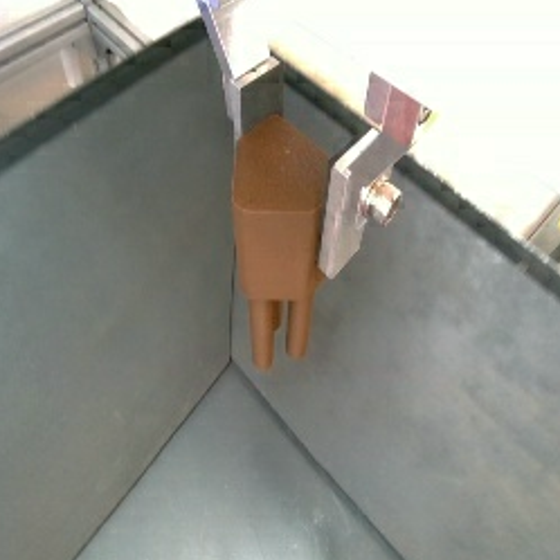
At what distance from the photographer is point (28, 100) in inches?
25.39

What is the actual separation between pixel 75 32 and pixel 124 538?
0.674m

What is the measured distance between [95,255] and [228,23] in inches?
8.13

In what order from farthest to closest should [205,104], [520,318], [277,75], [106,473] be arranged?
1. [205,104]
2. [106,473]
3. [520,318]
4. [277,75]

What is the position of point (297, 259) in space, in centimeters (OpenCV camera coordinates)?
(0.7, -0.6, 13.4)

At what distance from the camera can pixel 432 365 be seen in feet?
0.939

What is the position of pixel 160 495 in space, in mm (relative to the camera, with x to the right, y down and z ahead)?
(-107, 145, 310)

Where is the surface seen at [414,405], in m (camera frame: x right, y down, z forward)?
(0.111, 0.078, 0.292)

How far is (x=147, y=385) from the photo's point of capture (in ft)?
1.004

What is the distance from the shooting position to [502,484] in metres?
0.269

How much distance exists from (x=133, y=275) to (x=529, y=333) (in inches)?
12.20

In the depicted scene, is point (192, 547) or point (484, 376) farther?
point (192, 547)

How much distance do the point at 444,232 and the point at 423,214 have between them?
0.062ft

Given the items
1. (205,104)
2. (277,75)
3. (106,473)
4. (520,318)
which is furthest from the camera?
(205,104)

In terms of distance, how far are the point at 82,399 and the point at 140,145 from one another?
161 mm

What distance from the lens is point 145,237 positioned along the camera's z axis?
0.296 m

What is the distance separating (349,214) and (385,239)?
19.4cm

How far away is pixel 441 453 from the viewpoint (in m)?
0.285

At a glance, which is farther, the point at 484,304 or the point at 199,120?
the point at 199,120

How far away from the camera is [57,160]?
25.3cm

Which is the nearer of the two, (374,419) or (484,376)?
(484,376)

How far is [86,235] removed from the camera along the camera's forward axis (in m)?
0.268

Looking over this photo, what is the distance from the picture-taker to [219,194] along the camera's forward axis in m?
0.338
